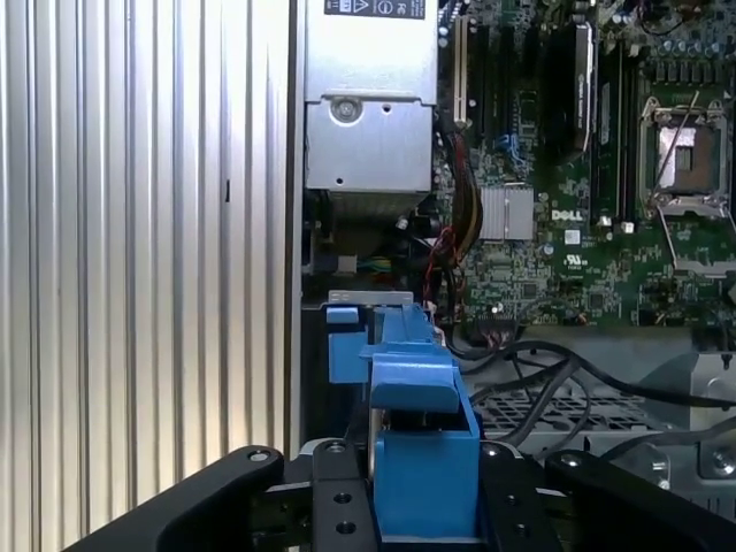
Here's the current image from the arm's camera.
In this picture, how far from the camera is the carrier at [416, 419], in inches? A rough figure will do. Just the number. 4
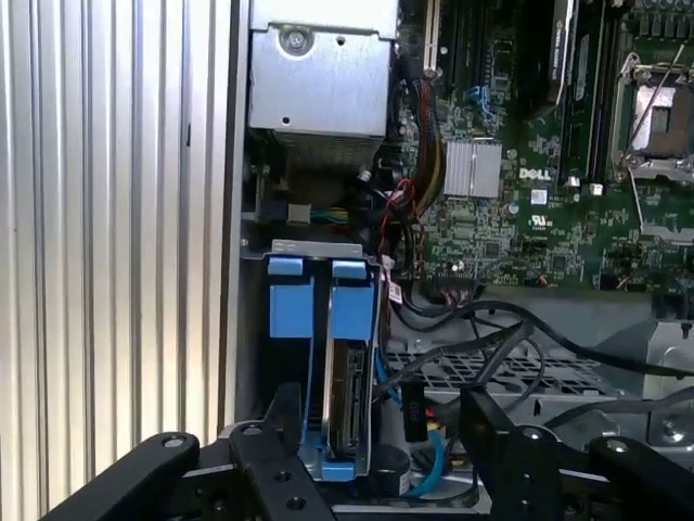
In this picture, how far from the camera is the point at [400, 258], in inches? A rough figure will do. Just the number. 13
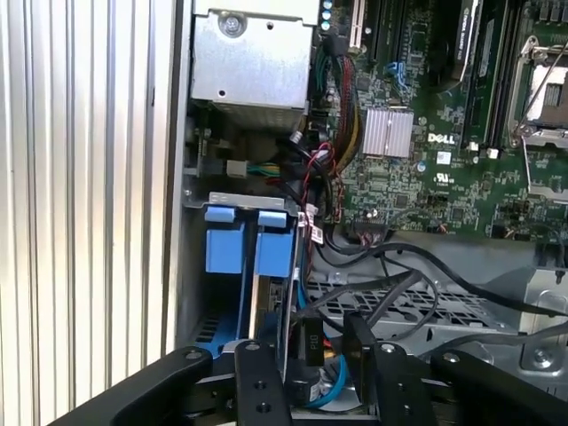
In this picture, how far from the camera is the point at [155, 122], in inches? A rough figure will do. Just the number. 14
